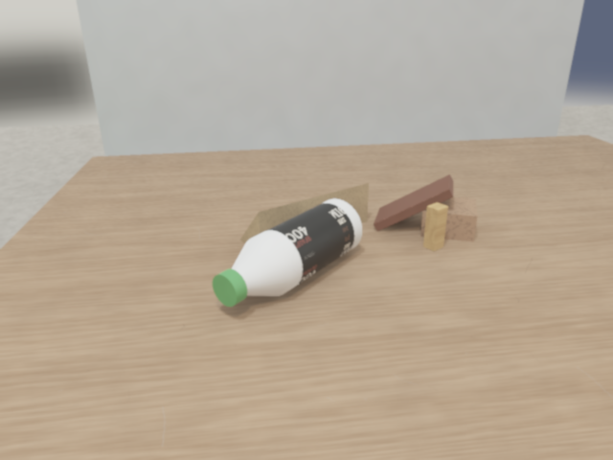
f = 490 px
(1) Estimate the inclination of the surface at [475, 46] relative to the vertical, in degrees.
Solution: 0
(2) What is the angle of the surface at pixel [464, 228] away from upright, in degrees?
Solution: 0
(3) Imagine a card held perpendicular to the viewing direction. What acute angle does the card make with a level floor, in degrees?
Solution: 66
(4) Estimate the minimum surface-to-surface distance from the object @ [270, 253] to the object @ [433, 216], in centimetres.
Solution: 7.5
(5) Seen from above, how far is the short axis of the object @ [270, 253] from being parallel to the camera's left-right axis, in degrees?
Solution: 38
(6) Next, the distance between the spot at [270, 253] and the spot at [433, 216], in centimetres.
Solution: 20.0
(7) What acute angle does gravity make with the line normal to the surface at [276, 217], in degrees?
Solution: 90
